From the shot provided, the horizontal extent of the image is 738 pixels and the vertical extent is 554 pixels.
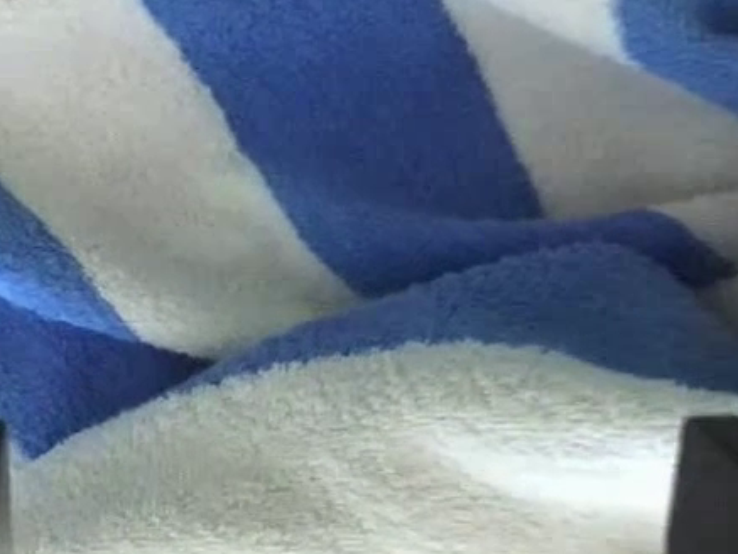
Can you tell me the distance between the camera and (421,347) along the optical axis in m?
0.292

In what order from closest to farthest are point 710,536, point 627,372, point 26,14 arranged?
point 710,536 → point 627,372 → point 26,14

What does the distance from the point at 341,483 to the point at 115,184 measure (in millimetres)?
116

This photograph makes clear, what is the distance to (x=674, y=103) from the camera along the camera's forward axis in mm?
342

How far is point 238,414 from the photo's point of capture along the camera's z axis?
1.006 feet

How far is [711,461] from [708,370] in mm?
135

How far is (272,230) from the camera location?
349 millimetres

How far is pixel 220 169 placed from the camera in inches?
13.93

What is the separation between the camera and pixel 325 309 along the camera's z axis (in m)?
0.344

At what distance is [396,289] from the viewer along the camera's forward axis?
341 mm

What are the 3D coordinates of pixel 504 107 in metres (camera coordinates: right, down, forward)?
(0.035, -0.047, 0.357)

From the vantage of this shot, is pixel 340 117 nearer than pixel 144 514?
No

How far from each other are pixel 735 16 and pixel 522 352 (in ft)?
0.294

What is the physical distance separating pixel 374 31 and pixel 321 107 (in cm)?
2.7

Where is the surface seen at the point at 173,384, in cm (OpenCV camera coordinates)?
(-5.5, 3.0, 34.6)

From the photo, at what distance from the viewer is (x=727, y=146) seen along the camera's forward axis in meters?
0.344

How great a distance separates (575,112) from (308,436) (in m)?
0.122

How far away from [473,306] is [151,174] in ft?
0.348

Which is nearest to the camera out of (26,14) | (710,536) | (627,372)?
(710,536)

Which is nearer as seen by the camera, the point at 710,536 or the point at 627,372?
the point at 710,536

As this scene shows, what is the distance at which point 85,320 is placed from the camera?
0.335 meters

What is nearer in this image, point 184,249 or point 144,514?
point 144,514

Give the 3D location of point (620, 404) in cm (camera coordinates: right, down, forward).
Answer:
(5.0, 2.7, 27.2)
